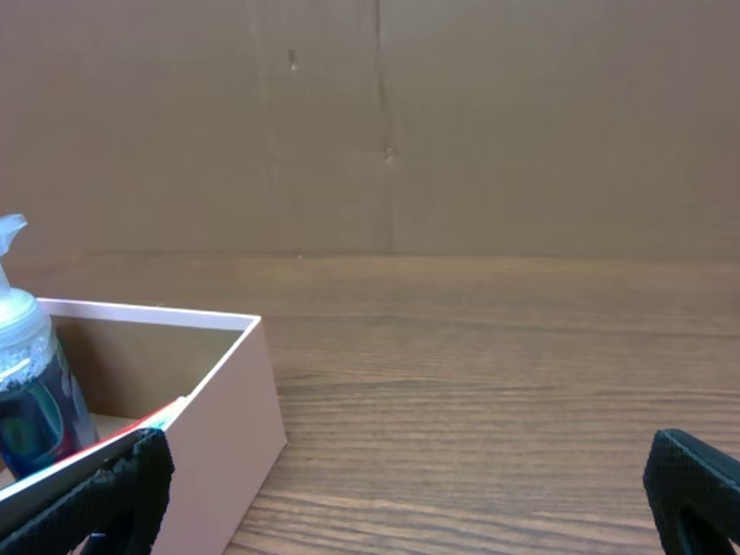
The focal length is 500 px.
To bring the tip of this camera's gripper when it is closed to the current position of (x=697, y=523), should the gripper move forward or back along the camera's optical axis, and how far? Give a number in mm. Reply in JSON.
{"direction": "back", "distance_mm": 18}

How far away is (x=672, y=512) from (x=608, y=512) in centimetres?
24.0

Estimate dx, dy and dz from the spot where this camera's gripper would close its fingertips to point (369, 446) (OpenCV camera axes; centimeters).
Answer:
(-0.6, 8.3, 25.5)

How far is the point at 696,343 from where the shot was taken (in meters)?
0.422

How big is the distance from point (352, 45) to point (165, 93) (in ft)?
0.759

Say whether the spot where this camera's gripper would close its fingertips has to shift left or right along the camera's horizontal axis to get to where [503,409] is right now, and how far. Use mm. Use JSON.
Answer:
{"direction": "right", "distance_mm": 95}

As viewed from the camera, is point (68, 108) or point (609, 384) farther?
point (68, 108)

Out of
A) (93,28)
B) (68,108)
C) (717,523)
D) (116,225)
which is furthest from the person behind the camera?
(116,225)

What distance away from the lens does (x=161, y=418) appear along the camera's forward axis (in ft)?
1.014

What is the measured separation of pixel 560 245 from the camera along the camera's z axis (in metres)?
0.594

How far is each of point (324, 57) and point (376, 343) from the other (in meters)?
0.316

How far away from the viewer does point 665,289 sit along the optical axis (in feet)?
1.674

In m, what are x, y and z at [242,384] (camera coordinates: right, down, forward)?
(-0.073, 0.062, 0.296)

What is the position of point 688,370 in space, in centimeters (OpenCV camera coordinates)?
(25.9, 7.6, 38.9)

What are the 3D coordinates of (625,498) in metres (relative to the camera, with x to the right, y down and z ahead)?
(0.154, 0.134, 0.291)

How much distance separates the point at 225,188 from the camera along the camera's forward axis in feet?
2.107

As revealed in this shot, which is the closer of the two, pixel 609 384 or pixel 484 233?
pixel 609 384

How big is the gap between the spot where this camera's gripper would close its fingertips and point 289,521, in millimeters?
240

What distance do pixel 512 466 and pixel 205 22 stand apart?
1.764 feet

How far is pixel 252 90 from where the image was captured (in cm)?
57.8

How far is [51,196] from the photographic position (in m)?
0.695

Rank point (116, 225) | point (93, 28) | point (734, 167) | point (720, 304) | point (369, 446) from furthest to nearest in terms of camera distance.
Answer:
point (116, 225), point (93, 28), point (734, 167), point (720, 304), point (369, 446)

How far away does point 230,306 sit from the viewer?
0.551 m

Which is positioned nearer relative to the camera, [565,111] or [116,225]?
[565,111]

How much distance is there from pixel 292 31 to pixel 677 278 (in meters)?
0.499

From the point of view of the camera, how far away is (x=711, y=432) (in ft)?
1.080

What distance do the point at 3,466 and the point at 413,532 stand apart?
285mm
